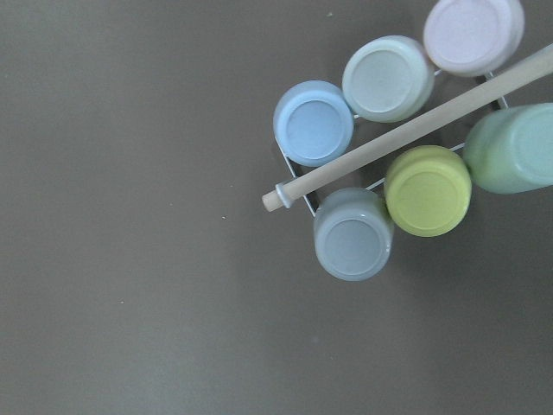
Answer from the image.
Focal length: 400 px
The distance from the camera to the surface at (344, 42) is 17.5 inches.
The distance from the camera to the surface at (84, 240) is 20.0 inches.
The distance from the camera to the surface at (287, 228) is 18.5 inches.
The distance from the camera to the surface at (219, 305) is 19.2 inches.
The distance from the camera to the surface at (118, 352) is 20.1 inches.
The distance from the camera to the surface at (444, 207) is 11.7 inches.
